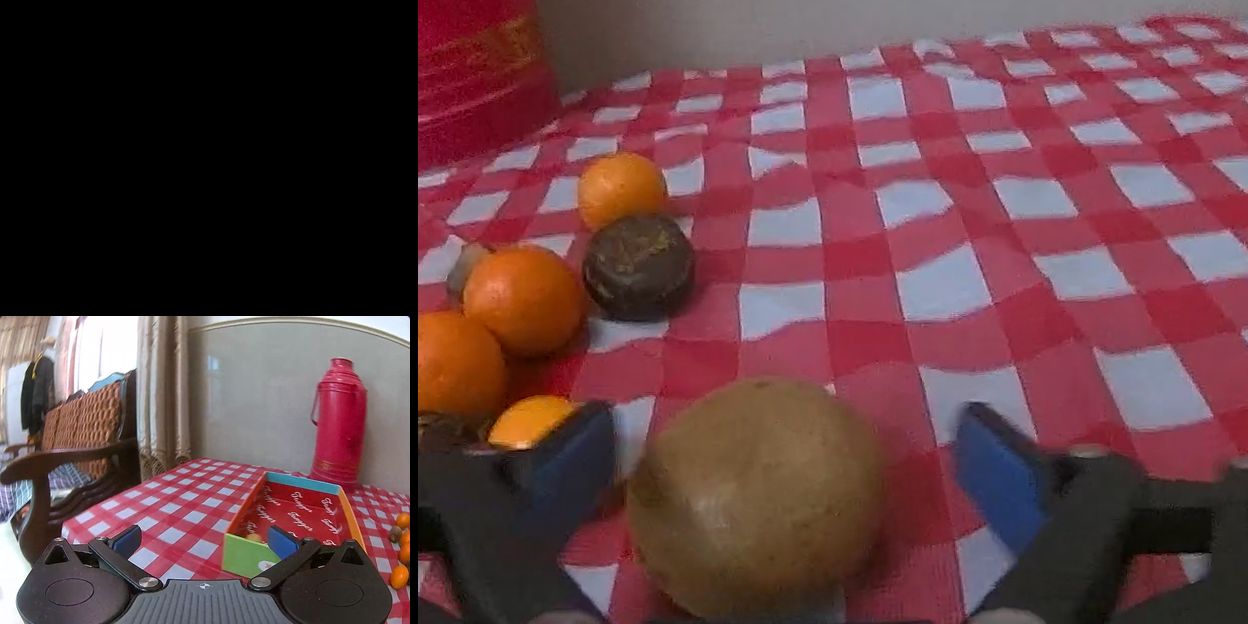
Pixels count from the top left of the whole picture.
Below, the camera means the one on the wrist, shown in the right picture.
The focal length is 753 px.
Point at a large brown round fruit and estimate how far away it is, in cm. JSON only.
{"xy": [759, 498], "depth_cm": 13.8}
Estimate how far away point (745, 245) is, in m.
0.306
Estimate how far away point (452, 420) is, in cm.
19.5
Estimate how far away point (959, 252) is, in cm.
26.9
